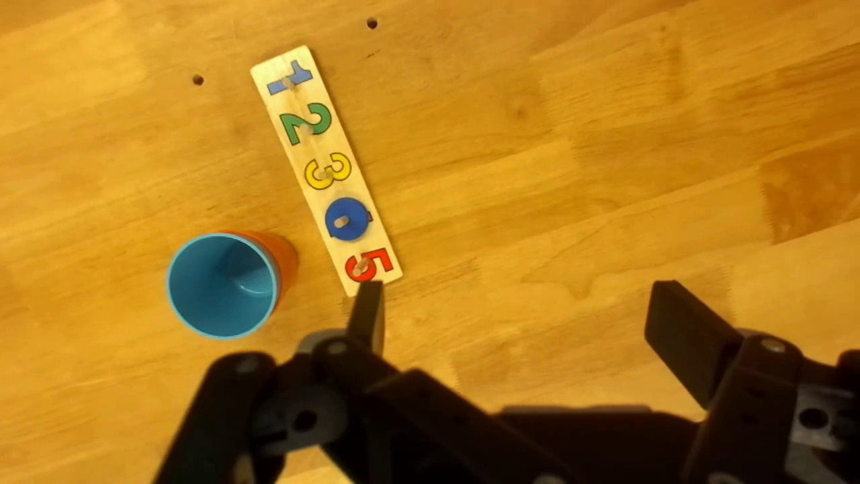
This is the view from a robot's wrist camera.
Input: What's the depth to the wooden number peg board? Tell me briefly.
Output: Roughly 430 millimeters.
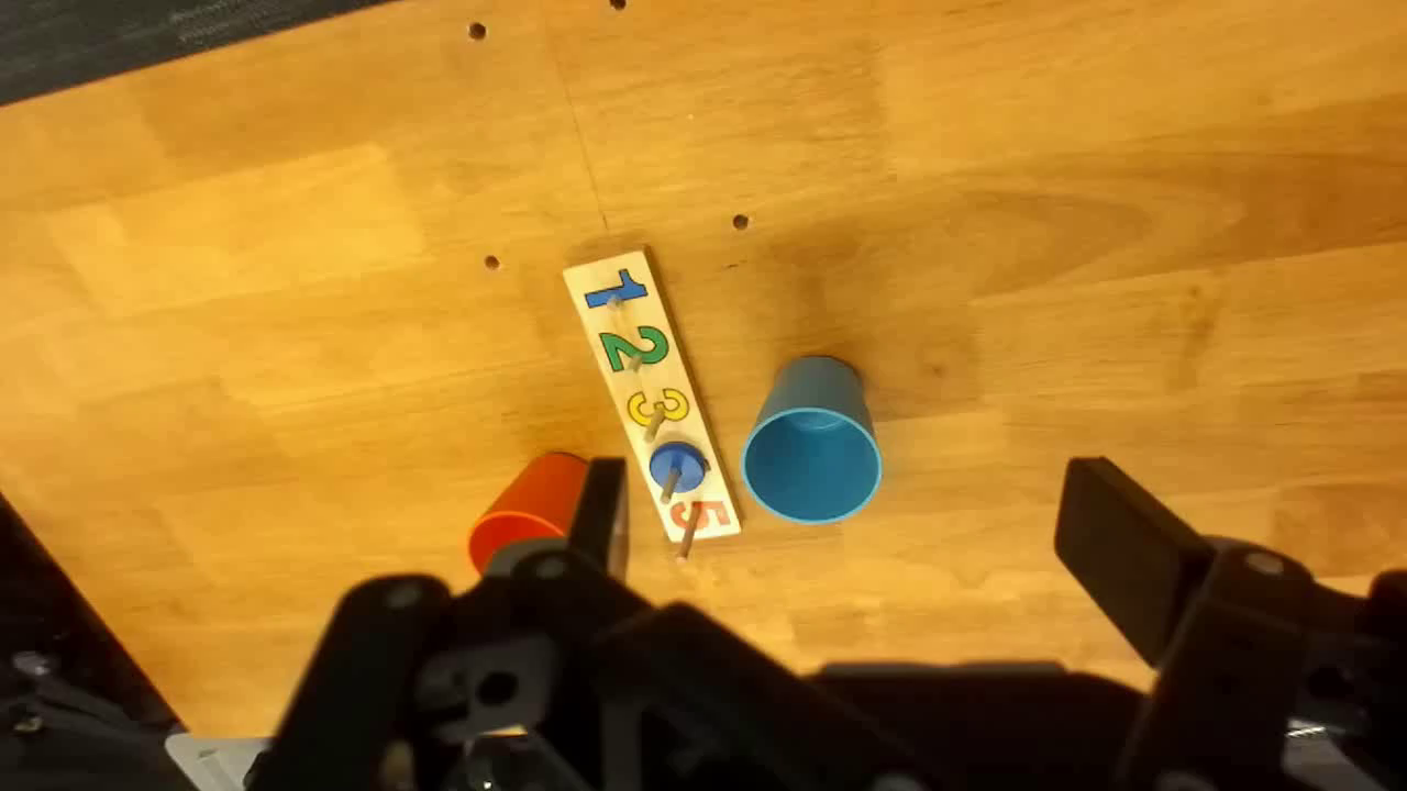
Input: What's the depth to the wooden number peg board? Tell me briefly.
Output: Roughly 488 millimeters.
